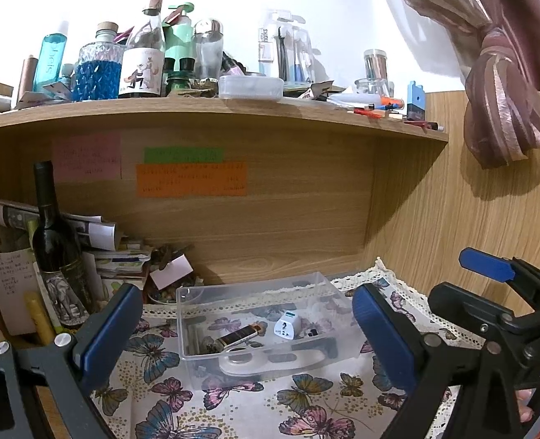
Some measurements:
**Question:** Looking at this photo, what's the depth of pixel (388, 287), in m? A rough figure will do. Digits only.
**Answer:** 0.52

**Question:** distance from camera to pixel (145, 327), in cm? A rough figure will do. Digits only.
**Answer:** 35

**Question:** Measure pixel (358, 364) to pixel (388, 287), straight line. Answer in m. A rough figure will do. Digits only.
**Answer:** 0.25

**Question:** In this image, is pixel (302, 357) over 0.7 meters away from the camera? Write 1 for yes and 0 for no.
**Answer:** 0

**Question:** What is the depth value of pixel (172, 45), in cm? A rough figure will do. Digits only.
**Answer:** 31

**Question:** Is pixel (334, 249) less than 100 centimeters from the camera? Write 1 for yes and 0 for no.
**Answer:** 1

